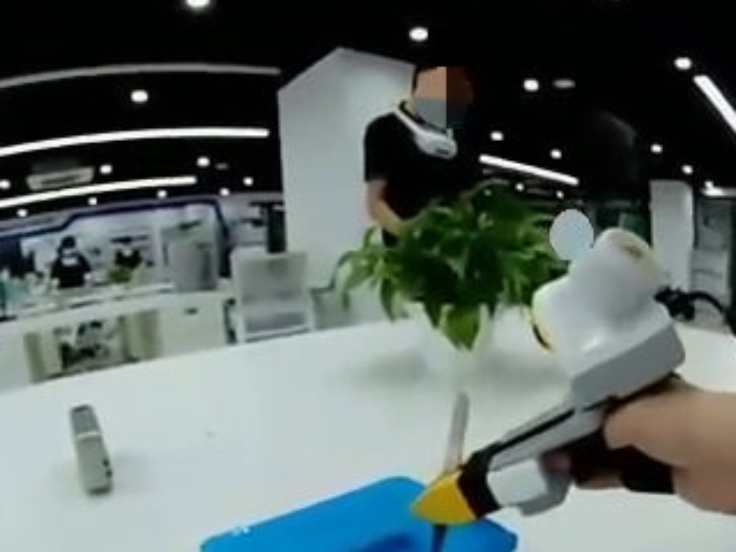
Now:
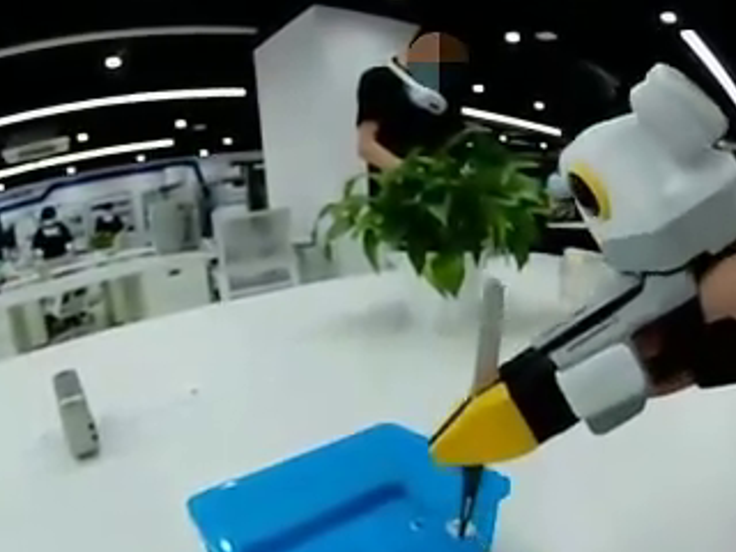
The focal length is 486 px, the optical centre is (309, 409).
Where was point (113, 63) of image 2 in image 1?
[139, 97]
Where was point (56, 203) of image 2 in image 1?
[76, 233]
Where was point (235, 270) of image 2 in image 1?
[252, 311]
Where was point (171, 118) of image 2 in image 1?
[194, 155]
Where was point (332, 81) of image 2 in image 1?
[350, 125]
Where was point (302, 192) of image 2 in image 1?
[320, 236]
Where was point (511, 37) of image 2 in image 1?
[530, 85]
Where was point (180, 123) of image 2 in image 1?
[203, 160]
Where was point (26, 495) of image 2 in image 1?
[37, 525]
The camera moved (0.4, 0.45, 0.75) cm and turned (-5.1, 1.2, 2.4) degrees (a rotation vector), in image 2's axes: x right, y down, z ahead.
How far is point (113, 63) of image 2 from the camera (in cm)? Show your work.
Same point in image 1: (139, 97)
Lens distortion: too large to triangulate
Depth by eye ≈ 294.2 cm
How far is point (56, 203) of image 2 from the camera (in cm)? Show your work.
Same point in image 1: (76, 233)
Lens distortion: too large to triangulate
Depth by eye ≈ 435.5 cm
